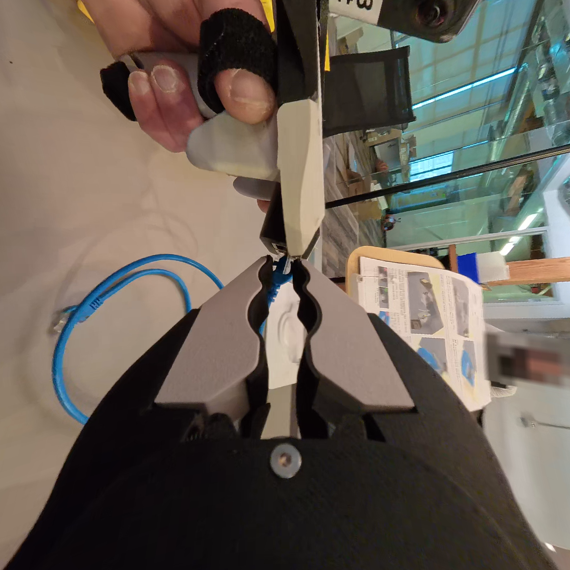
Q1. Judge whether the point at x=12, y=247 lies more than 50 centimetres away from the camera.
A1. No

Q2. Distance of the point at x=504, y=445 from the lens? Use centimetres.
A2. 348.0 centimetres

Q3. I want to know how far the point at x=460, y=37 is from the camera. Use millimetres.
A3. 4270 millimetres

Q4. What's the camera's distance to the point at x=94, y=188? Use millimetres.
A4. 251 millimetres

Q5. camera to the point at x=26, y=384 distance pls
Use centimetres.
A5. 19.8 centimetres

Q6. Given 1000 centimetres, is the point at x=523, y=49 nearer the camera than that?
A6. Yes

